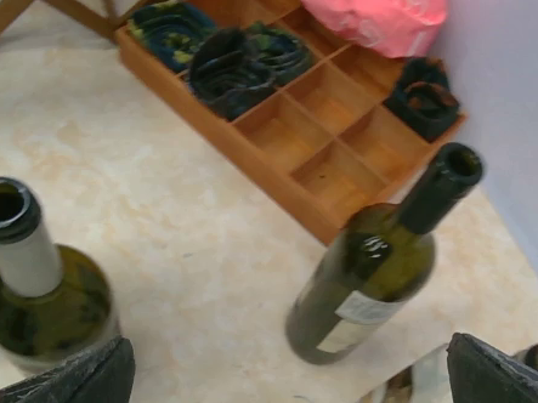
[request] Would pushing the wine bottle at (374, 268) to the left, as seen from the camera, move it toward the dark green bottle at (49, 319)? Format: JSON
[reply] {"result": "yes"}
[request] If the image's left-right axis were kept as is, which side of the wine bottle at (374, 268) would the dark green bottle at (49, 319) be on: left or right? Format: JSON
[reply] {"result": "left"}
